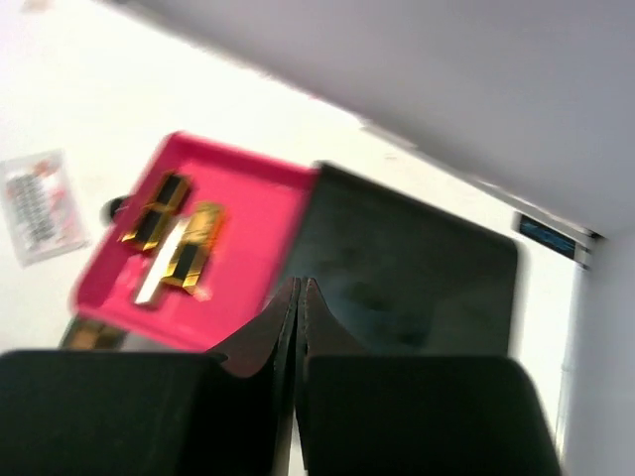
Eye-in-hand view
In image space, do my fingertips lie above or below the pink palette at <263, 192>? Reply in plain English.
The fingertips appear below the pink palette at <263, 192> in the image.
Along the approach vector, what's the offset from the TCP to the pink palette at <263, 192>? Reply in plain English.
Measured along the approach axis, the fingertips are short of the pink palette at <263, 192> by 18 centimetres.
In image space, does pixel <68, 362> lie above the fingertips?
No.
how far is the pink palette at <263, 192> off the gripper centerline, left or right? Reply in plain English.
Lining my fingers up with the pink palette at <263, 192> takes a sideways move of 4 centimetres left.
